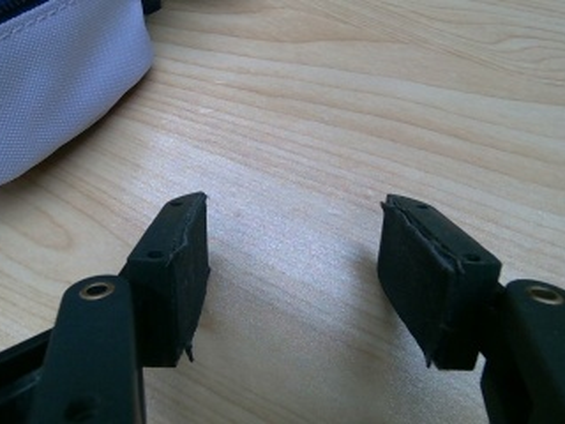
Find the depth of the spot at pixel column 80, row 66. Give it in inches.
4.4 inches.

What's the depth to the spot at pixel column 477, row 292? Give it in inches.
2.5 inches.

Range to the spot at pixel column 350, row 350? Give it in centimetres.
10.0 centimetres.

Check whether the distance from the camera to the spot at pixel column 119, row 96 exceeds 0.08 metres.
Yes.

